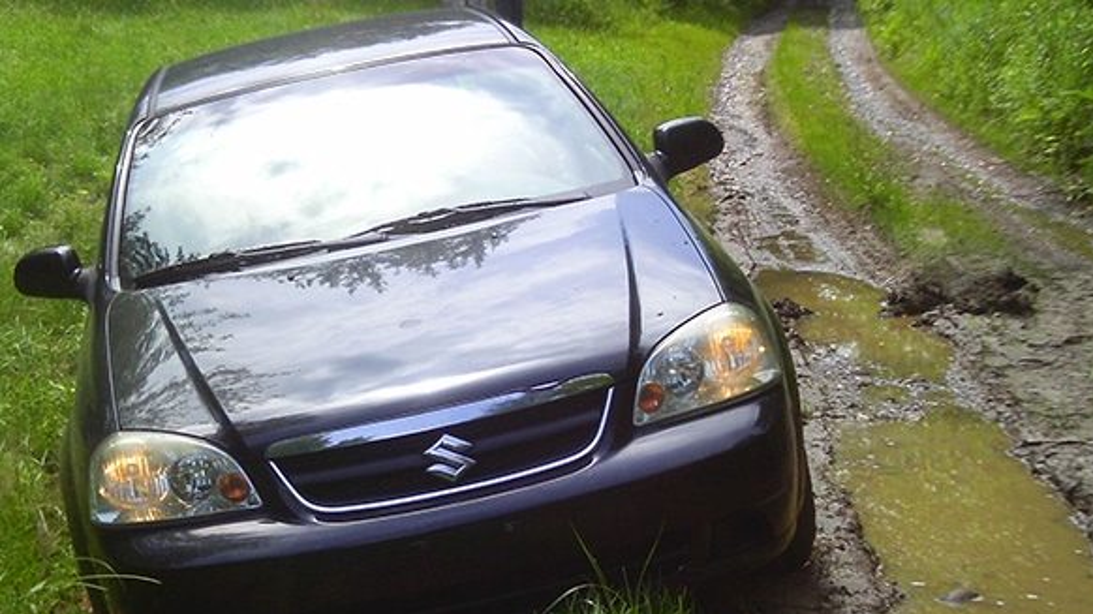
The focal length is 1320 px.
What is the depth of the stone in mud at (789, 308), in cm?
667.4
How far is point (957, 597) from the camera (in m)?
3.811
